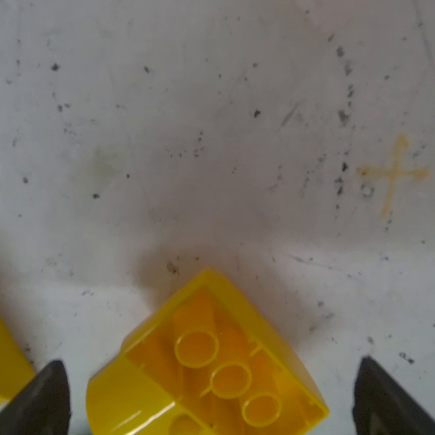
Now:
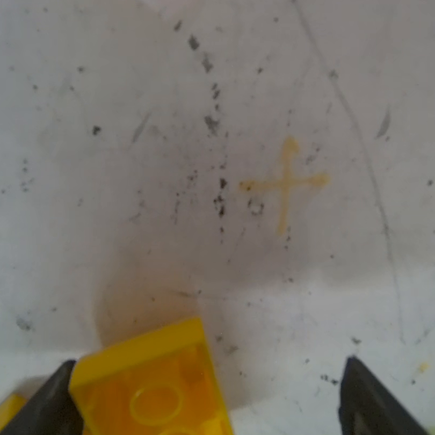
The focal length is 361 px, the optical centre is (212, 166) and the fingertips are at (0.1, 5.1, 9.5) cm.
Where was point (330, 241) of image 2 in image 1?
[423, 228]
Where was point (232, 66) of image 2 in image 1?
[366, 72]
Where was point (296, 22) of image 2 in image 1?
[419, 42]
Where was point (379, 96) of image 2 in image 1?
out of view
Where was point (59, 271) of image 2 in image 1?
[207, 226]
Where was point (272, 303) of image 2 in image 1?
[368, 278]
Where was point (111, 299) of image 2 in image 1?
[242, 256]
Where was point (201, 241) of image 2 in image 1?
[320, 214]
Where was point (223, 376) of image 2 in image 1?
[317, 340]
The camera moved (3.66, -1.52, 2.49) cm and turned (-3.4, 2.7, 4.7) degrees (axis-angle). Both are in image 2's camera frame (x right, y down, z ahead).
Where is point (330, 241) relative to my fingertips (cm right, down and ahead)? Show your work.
Same point in image 1: (423, 228)
Lens distortion: small
Without the rotation = (423, 228) rotated by (3.4, -2.7, -4.7) degrees = (403, 189)
Shift in x = 403 - 330 = 73 px
Pixels from centre = 403 - 212 = 191 px
Depth = (focal length · move right - pixels from centre · move ahead) / shift = (361 · 3.66 - 191 · 2.49) / 73 = (1321.26 - 475.59) / 73 = 845.67 / 73 = 11.6 cm
Right of the camera = (x - centre x) · depth / focal length = (330 - 212) · 11.6 / 361 = 3.8 cm
Down from the camera = (y - centre y) · depth / focal length = (241 - 166) · 11.6 / 361 = 2.4 cm
Offset = (right, down, depth) - fingertips = (3.8, 2.4, 11.6) - (0.1, 5.1, 9.5) = (3.7, -2.7, 2.1) cm
Is that point where the fingertips would close? no
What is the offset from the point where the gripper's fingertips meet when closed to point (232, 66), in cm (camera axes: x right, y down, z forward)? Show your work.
Same point in image 1: (366, 72)
Lens distortion: small
Without the rotation = (366, 72) rotated by (3.4, -2.7, -4.7) degrees = (340, 39)
Shift in x = 340 - 232 = 108 px
Pixels from centre = 340 - 212 = 128 px
Depth = (focal length · move right - pixels from centre · move ahead) / shift = (361 · 3.66 - 128 · 2.49) / 108 = (1321.26 - 318.72) / 108 = 1002.54 / 108 = 9.3 cm
Right of the camera ≈ 0.5 cm
Down from the camera ≈ -2.4 cm
Offset = (right, down, depth) - fingertips = (0.5, -2.4, 9.3) - (0.1, 5.1, 9.5) = (0.4, -7.5, -0.2) cm
Is that point where the fingertips would close? no
